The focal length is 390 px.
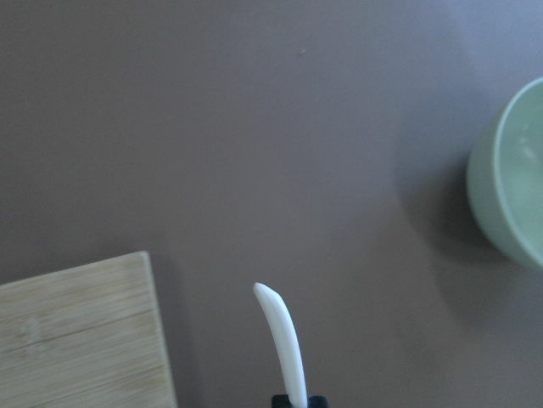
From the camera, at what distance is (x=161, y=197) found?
25.0cm

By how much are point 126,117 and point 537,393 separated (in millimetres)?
353

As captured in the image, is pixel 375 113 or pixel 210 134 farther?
pixel 375 113

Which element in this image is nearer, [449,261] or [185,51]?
[185,51]

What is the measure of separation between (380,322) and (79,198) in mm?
211

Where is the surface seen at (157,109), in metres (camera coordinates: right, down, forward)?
(-0.075, -0.064, 0.259)

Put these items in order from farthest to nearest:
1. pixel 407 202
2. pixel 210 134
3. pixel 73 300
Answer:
pixel 407 202 → pixel 210 134 → pixel 73 300

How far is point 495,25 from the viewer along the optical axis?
13.32 inches

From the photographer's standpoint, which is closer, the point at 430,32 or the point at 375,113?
the point at 375,113

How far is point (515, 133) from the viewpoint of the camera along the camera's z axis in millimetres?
307

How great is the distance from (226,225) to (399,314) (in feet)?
0.445

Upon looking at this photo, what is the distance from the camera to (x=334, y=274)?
26.9 centimetres

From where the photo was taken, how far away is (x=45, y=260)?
0.228 m

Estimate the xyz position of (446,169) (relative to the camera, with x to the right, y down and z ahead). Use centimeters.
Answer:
(13.4, -2.8, 30.3)

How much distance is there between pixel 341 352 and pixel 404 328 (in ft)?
0.162

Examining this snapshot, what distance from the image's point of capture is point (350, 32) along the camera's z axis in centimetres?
30.2

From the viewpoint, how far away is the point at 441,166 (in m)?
0.302

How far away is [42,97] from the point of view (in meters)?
0.243

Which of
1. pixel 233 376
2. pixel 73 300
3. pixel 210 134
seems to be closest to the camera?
pixel 73 300

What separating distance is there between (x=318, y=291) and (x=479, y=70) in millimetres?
229

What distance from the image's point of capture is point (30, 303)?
0.689 ft

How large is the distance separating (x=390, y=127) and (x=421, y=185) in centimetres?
4.9

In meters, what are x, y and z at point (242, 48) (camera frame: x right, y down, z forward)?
(-0.021, -0.112, 0.279)
